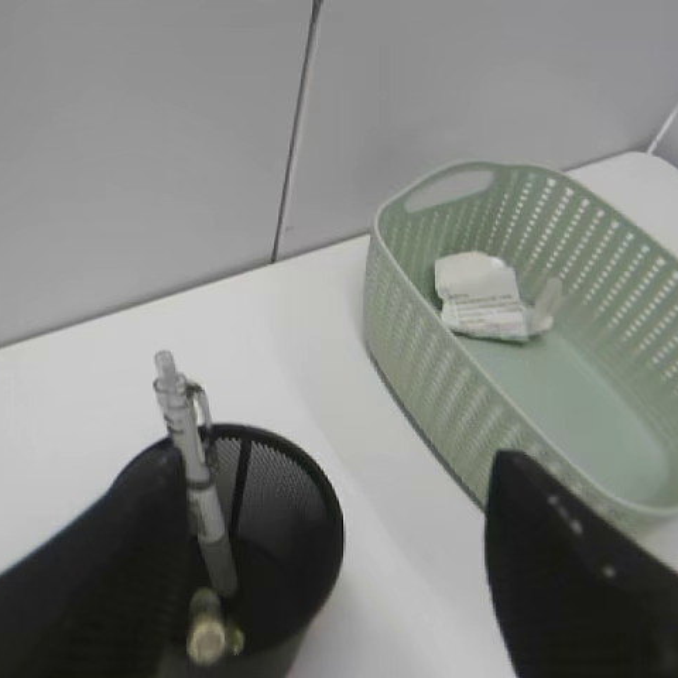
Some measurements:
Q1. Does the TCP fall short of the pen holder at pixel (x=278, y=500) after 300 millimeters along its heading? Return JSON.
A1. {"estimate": false}

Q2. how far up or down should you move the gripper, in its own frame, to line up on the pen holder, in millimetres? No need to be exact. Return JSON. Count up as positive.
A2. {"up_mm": -100}

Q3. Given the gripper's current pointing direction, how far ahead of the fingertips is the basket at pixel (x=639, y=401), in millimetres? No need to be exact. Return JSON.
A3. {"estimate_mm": 260}

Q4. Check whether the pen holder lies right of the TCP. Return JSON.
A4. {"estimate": false}

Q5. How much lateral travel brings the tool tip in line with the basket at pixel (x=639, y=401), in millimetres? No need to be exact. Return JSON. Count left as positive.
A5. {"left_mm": -181}

